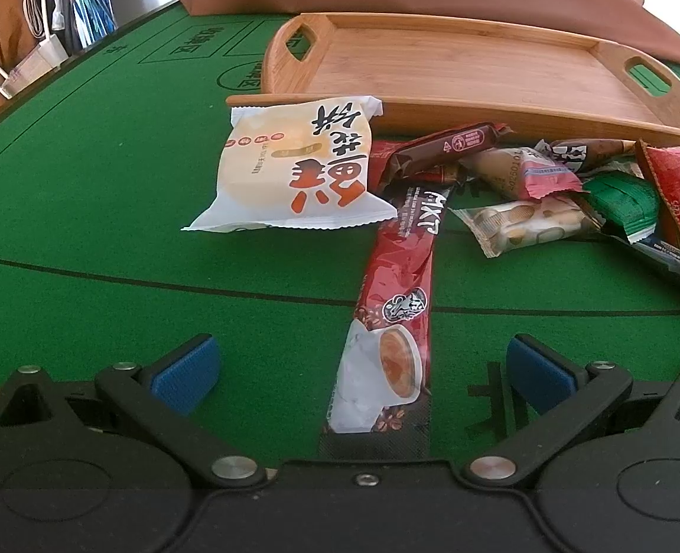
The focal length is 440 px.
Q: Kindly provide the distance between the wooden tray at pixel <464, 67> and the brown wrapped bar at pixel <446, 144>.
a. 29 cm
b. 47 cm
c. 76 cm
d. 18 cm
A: d.
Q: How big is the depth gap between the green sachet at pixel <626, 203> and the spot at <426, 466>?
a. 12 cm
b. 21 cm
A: a.
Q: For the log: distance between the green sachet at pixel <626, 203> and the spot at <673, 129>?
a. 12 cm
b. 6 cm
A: a.
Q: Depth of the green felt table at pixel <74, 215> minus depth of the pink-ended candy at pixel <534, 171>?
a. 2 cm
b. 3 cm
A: b.
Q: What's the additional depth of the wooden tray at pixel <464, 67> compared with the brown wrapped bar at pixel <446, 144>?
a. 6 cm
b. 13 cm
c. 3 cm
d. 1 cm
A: b.
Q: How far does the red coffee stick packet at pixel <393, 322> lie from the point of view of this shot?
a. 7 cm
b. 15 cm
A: b.
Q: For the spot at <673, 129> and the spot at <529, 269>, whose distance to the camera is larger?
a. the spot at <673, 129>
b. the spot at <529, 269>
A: a.
